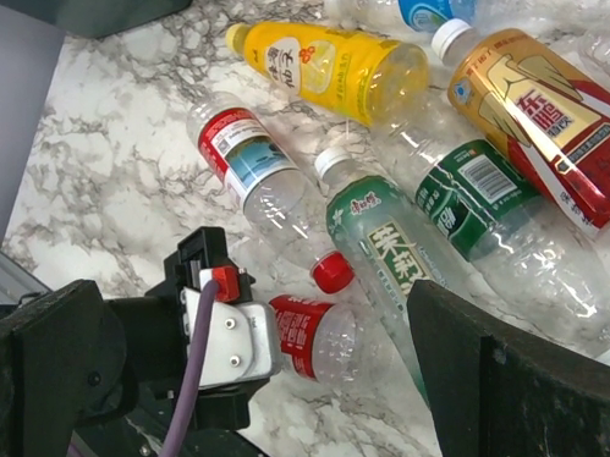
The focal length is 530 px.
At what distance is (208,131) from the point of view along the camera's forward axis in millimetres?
480

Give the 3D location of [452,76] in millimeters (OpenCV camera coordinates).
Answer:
(100, -104, 366)

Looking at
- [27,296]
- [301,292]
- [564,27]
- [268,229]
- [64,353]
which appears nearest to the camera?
[64,353]

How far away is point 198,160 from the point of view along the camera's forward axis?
572 mm

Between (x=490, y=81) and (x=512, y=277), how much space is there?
0.126 m

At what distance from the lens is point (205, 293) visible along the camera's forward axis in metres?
0.279

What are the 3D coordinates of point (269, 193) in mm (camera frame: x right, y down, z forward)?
(-30, -29, 440)

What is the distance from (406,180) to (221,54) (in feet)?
0.978

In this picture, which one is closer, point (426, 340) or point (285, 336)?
point (426, 340)

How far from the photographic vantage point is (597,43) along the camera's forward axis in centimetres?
32.2

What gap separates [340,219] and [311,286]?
4.09 inches

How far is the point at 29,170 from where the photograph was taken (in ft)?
2.538

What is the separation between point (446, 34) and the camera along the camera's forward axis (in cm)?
38.2

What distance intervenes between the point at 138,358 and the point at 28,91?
651mm

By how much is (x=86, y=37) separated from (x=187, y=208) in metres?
0.325

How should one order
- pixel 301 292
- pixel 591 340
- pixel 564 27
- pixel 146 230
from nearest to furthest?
1. pixel 591 340
2. pixel 564 27
3. pixel 301 292
4. pixel 146 230

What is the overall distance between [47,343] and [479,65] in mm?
318

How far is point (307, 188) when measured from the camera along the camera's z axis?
451 millimetres

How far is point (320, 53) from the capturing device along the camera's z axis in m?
0.416

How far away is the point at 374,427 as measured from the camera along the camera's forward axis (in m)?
0.421

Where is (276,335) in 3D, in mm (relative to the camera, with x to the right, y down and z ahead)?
(-16, 59, 293)

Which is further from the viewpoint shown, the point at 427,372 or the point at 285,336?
the point at 285,336

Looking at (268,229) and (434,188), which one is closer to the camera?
(434,188)
